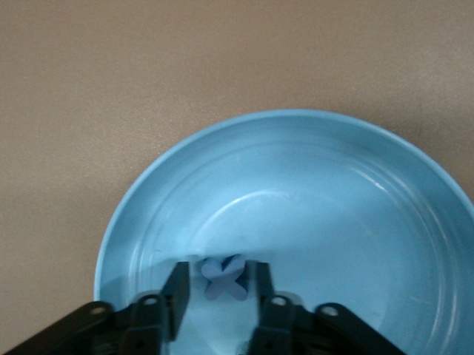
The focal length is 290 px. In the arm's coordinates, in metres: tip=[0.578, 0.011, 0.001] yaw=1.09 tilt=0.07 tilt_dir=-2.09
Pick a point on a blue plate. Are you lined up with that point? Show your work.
Blue plate: at (359, 223)
Where the gripper would land: (221, 289)
Offset right in the picture: about 0.077 m
Offset up in the picture: about 0.037 m
Picture right, in the arm's axes = (cos(yaw), sin(yaw)) = (cos(1.09), sin(1.09)) = (0.462, 0.887)
Picture up, in the arm's axes = (-sin(yaw), cos(yaw)) = (-0.887, 0.462)
Move = offset right * picture right + offset up * picture up = 0.077 * (0.462, 0.887) + 0.037 * (-0.887, 0.462) = (0.003, 0.085) m
New position = tip + move = (0.578, 0.011) + (0.003, 0.085) = (0.581, 0.096) m
Length of the move = sqrt(0.003^2 + 0.085^2) = 0.085 m
Lined up (within 0.02 m)? 0.085 >= 0.02, so no
